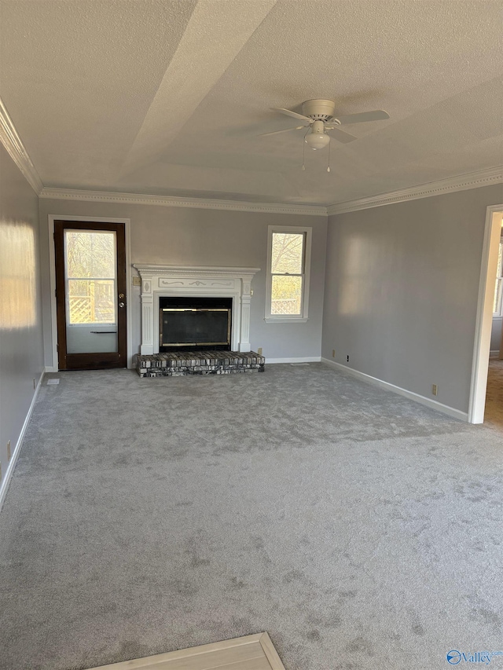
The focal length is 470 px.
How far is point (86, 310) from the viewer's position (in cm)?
668

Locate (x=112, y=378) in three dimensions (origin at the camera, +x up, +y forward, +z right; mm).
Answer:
(-582, 6234, -1835)

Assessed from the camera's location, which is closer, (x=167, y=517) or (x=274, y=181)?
(x=167, y=517)

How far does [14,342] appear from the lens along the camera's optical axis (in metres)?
3.68

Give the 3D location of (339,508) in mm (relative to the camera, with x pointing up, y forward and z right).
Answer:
(-1109, 3008, 564)

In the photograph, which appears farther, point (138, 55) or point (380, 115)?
point (380, 115)

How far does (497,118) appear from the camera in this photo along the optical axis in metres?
3.24

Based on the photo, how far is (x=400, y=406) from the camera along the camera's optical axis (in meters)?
5.31

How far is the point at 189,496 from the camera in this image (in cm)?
312

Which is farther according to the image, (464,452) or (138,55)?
(464,452)

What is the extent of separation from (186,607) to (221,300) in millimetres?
5378

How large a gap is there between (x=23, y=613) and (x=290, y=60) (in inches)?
116

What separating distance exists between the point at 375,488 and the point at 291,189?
4.10 metres

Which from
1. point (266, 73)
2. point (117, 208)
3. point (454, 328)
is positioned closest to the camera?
point (266, 73)

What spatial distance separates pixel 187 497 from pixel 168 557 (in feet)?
2.12

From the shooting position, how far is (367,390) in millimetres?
5988

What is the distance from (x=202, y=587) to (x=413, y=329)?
4.18 meters

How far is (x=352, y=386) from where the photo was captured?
20.2ft

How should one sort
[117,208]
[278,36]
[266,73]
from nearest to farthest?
[278,36]
[266,73]
[117,208]

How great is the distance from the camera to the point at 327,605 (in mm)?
2135

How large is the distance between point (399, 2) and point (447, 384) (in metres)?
3.95

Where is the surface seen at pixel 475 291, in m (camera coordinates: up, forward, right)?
(0.44, 4.72, 2.24)

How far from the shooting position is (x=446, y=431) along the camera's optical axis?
452cm
